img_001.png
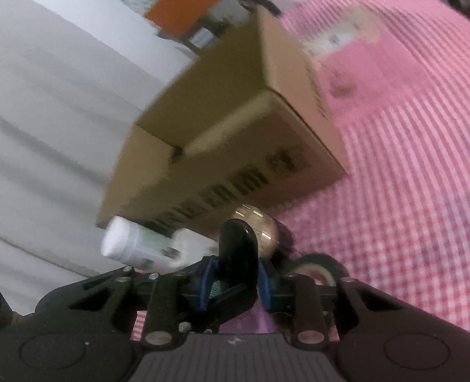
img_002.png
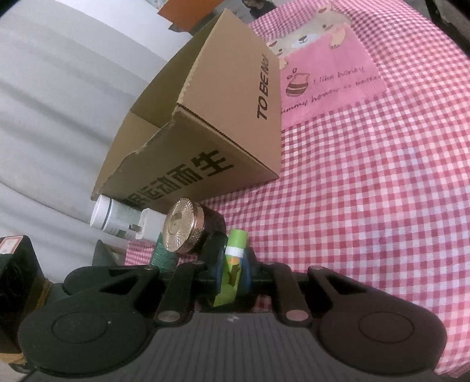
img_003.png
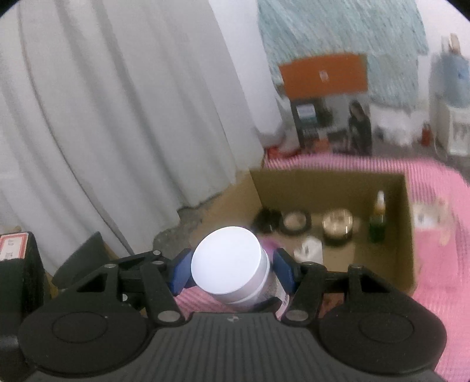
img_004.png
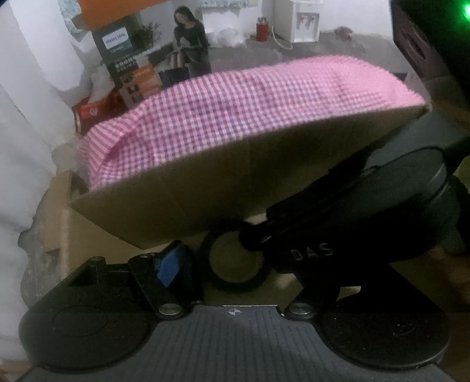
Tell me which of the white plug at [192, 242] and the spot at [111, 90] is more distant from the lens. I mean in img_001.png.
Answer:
The spot at [111, 90].
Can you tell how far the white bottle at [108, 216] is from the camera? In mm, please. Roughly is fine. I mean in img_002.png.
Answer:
Approximately 266 millimetres.
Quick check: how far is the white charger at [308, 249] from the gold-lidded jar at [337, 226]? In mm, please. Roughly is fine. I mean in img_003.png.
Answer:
Approximately 68 millimetres.
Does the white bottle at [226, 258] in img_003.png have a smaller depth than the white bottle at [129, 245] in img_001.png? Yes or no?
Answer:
Yes.
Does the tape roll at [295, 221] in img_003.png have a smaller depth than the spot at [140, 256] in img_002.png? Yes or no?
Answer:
No.
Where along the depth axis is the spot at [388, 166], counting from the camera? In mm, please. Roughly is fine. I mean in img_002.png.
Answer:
Approximately 123 millimetres.
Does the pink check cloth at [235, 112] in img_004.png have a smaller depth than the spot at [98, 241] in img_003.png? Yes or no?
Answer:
Yes.
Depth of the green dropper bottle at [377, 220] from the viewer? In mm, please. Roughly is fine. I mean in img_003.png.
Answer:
Approximately 278 millimetres.
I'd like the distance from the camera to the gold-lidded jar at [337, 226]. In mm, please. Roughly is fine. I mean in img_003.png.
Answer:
Approximately 323 millimetres.
